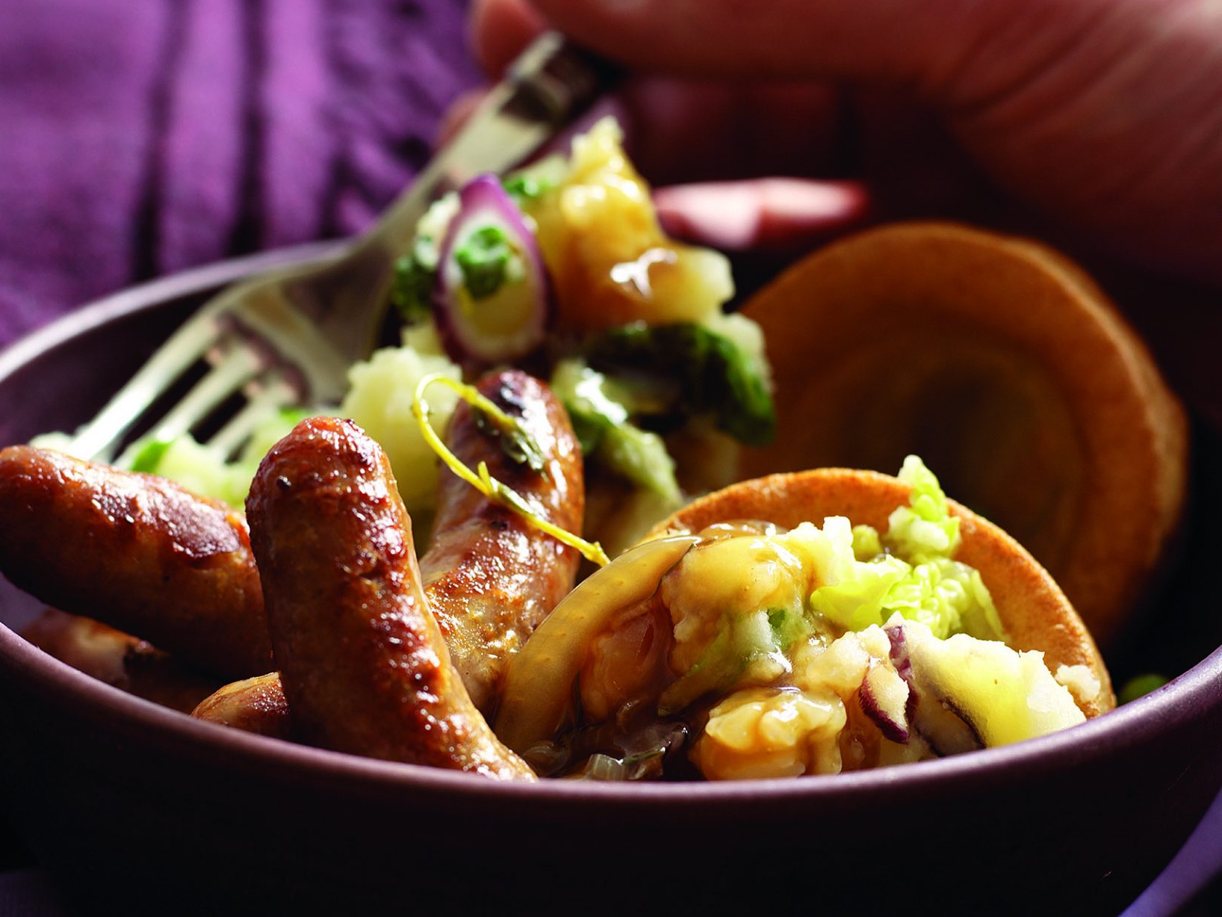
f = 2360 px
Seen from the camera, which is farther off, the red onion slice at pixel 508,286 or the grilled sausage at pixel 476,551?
As for the red onion slice at pixel 508,286 and the grilled sausage at pixel 476,551, the farther away is the red onion slice.
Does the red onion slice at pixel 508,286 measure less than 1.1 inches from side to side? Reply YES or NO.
YES
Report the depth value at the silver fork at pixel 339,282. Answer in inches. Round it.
Along the camera's viewing axis, the silver fork at pixel 339,282 is 15 inches out.
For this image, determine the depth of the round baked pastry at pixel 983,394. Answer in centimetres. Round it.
From where the picture was taken, the round baked pastry at pixel 983,394 is about 35 centimetres away.
